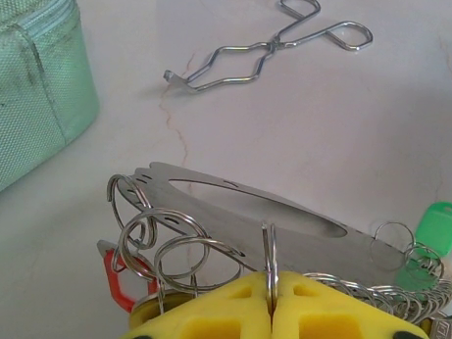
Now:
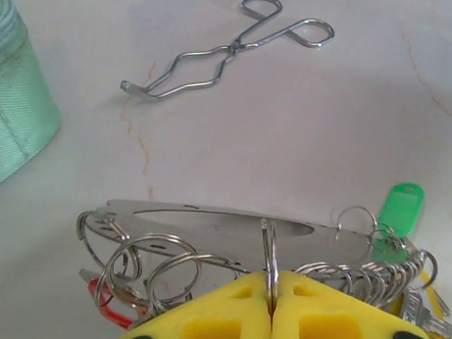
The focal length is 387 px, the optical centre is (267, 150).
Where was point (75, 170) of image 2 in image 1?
[114, 158]
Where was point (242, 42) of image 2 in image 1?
[281, 40]
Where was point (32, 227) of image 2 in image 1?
[70, 213]
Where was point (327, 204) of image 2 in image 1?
[368, 211]
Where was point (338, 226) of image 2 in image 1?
[375, 236]
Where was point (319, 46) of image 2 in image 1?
[357, 50]
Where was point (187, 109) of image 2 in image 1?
[226, 104]
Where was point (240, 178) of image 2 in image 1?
[280, 179]
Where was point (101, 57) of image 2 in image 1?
[139, 45]
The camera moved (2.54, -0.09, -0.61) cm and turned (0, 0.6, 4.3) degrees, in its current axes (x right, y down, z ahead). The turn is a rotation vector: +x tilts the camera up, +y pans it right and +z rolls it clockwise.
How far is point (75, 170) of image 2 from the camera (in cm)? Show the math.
In image 1: (114, 158)
Lens distortion: small
Without the rotation = (114, 158) rotated by (0, -0.6, -4.3) degrees = (110, 170)
Disparity in x = 110 - 75 = 35 px
Pixels from centre = 110 - 267 = -157 px
Depth = (focal length * move right - pixels from centre * move ahead) / disparity = (387 * 2.54 - (-157) * (-0.61)) / 35 = (982.98 - 95.77) / 35 = 887.21 / 35 = 25.3 cm
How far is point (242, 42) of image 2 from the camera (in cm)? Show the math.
In image 1: (281, 40)
Lens distortion: small
Without the rotation = (281, 40) rotated by (0, -0.6, -4.3) degrees = (269, 39)
Disparity in x = 269 - 242 = 27 px
Pixels from centre = 269 - 267 = 2 px
Depth = (focal length * move right - pixels from centre * move ahead) / disparity = (387 * 2.54 - 2 * (-0.61)) / 27 = (982.98 - (-1.22)) / 27 = 984.2 / 27 = 36.5 cm
